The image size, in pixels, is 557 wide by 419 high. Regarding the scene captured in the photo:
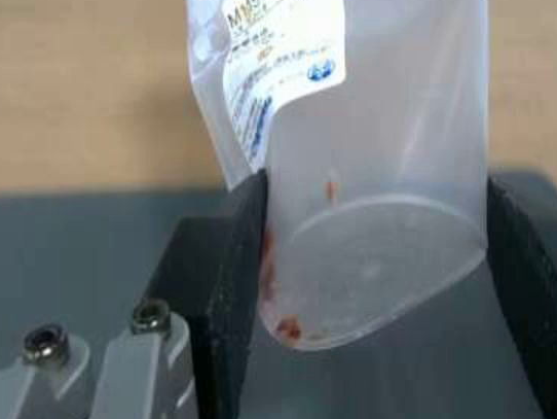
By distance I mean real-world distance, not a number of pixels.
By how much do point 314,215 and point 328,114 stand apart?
21 millimetres

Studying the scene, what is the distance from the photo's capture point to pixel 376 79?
131mm

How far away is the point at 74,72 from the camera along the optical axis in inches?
11.91

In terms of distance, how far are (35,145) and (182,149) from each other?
0.240 feet

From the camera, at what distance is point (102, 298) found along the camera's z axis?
20.9cm

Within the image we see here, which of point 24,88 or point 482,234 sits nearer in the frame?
point 482,234

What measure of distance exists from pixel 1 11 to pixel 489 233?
335 millimetres

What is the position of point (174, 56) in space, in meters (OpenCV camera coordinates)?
(-0.063, -0.071, 0.313)

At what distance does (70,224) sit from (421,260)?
0.541 ft

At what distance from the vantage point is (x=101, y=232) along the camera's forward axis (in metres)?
0.23

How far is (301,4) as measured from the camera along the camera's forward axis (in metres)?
0.14

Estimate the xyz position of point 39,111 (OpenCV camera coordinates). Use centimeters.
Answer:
(-12.7, -3.9, 28.0)

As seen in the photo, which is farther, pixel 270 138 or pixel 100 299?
pixel 100 299

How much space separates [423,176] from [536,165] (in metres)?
0.16

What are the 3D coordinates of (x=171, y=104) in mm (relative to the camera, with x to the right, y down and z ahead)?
(-59, -44, 285)

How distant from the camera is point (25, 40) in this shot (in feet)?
1.05

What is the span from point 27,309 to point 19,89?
0.413 feet

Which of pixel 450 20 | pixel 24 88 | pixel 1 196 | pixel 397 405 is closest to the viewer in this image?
pixel 450 20

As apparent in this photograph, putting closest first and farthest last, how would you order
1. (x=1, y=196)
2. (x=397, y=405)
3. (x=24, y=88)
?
(x=397, y=405) → (x=1, y=196) → (x=24, y=88)

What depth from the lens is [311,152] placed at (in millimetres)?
137

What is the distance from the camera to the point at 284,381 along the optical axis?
0.611 ft

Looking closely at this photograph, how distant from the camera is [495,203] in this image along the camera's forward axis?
12.3cm

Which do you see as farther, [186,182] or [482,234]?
[186,182]
